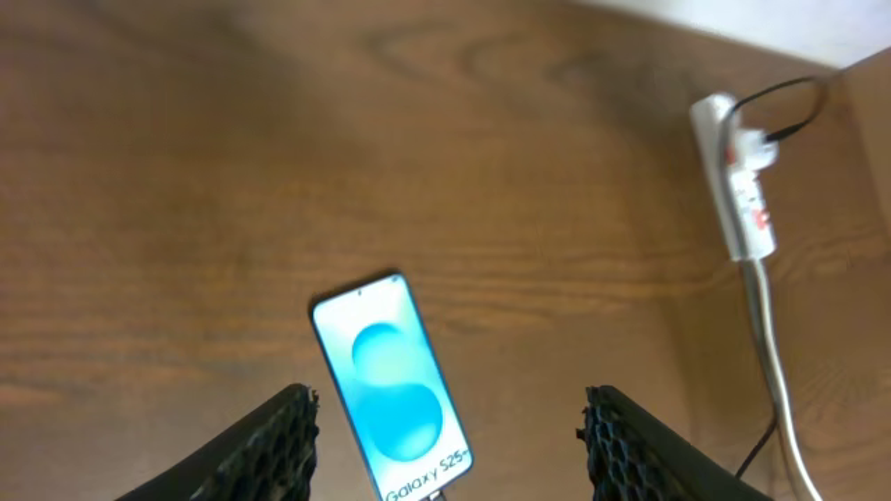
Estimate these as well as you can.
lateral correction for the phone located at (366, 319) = Left
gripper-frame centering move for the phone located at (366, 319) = Left by 6 cm, down by 12 cm
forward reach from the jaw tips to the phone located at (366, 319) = 20 cm
